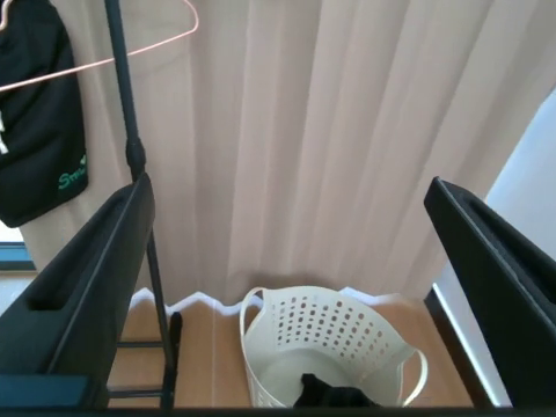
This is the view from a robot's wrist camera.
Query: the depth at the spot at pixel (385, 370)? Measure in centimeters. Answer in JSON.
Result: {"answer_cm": 106.3}
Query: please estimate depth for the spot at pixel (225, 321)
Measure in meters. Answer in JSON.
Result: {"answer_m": 1.372}
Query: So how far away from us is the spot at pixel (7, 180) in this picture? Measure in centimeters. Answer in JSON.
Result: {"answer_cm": 71.0}
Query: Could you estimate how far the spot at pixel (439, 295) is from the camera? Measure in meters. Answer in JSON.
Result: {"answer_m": 1.433}
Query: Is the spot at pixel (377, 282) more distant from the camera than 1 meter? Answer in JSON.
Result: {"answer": true}
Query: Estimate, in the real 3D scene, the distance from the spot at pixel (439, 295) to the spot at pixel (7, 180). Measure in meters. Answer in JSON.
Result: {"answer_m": 1.413}
